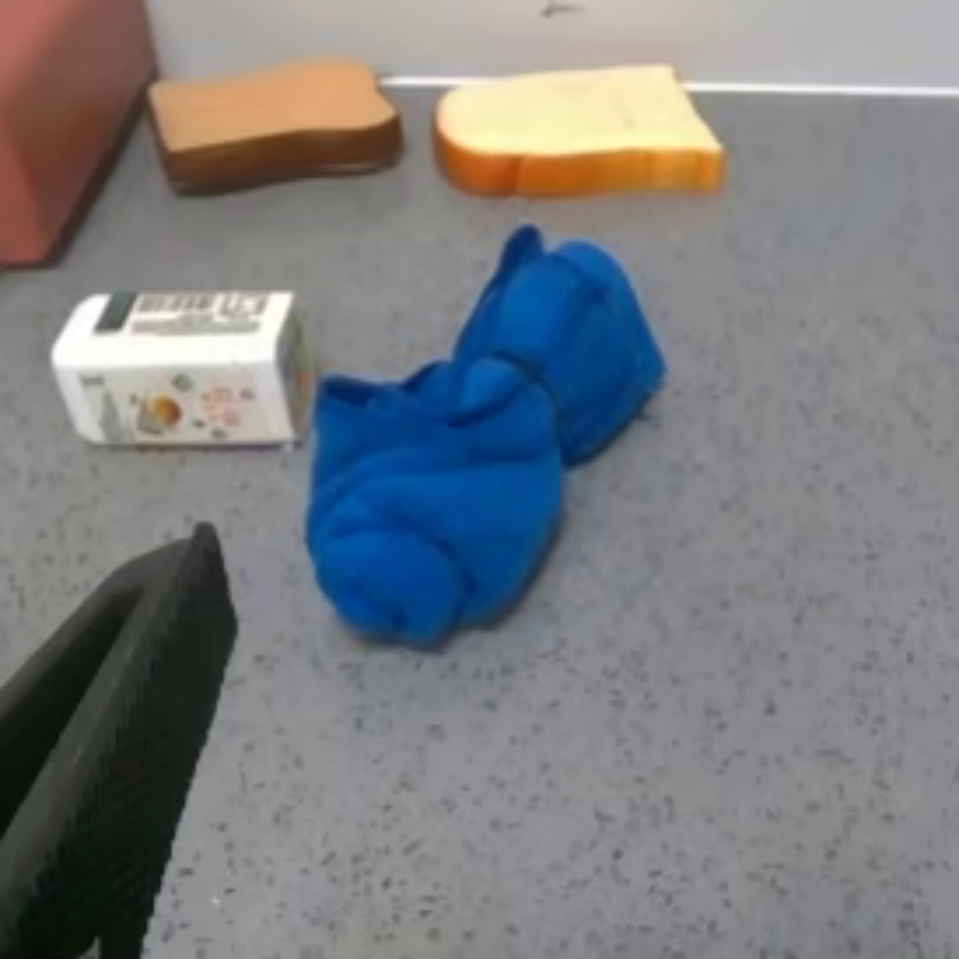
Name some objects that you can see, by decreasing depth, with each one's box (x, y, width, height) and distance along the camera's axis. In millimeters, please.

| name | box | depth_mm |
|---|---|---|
| white bread slice | [434, 66, 290, 130] | 541 |
| brown bread slice | [150, 60, 252, 132] | 539 |
| white eraser | [52, 290, 263, 158] | 379 |
| blue cloth | [455, 228, 210, 238] | 366 |
| blue cloth | [308, 360, 256, 288] | 319 |

